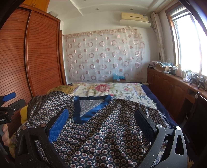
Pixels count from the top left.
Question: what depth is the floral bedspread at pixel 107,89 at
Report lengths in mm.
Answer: I'd say 1264 mm.

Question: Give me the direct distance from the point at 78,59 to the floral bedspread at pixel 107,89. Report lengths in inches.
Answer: It comes to 53.4 in.

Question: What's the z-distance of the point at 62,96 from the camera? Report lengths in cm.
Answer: I'd say 43.1 cm.

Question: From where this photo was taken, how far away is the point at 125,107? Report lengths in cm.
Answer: Depth: 37.2 cm.

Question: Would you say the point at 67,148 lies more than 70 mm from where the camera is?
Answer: yes

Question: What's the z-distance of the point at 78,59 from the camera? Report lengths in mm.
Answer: About 2084 mm.

